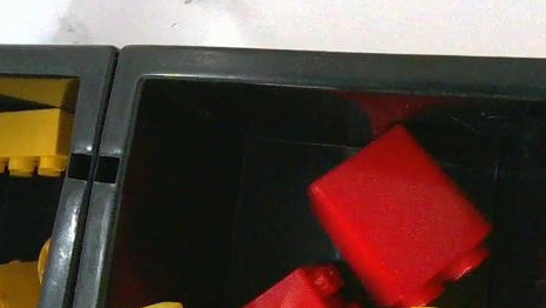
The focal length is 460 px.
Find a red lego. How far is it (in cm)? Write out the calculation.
Position in the image: (404, 226)
Edge pixels: (355, 155), (445, 280)
Size in the image = √((445 - 355)² + (280 - 155)²) = 154 px
Physical size ≈ 4.1 cm
Distance = focal length · physical size / size in the image = 460 · 4.1 / 154 = 12.2 cm
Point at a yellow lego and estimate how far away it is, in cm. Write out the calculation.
Position in the image: (28, 140)
Edge pixels: (17, 112), (17, 175)
Size in the image = 175 - 112 = 63 px
Physical size ≈ 2.7 cm
Distance = focal length · physical size / size in the image = 460 · 2.7 / 63 = 19.7 cm
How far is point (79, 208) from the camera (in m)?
0.121
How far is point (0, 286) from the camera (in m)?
0.176
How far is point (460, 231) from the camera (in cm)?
12.0
